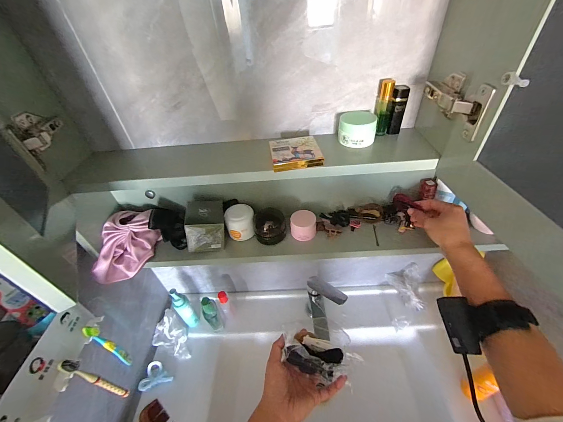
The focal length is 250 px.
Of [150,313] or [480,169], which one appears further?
[150,313]

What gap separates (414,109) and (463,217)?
0.193 metres

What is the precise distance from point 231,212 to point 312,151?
0.202 metres

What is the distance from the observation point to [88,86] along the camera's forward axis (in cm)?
39.4

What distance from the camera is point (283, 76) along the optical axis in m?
0.383

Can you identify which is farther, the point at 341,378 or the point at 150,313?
the point at 150,313

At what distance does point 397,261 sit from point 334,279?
184 millimetres

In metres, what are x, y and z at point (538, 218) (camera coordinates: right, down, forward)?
(0.240, 0.007, 0.234)

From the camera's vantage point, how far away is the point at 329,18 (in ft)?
1.100

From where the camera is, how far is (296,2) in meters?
0.323

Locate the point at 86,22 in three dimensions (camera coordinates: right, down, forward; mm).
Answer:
(-264, -256, 338)

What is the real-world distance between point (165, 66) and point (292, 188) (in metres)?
0.298

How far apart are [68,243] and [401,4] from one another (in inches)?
25.03

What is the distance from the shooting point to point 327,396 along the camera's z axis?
38.6cm

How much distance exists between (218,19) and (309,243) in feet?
1.305

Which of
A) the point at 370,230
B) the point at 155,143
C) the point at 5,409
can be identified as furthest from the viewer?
the point at 370,230

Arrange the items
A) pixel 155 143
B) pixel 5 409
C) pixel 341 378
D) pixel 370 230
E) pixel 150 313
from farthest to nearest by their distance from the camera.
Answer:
1. pixel 150 313
2. pixel 370 230
3. pixel 155 143
4. pixel 341 378
5. pixel 5 409

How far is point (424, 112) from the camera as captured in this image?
1.375ft

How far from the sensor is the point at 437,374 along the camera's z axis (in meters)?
0.600

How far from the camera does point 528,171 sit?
0.409 m

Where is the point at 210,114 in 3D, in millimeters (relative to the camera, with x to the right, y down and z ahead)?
(-120, -162, 420)

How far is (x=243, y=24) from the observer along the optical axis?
1.118 feet

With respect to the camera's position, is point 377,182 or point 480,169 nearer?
point 480,169
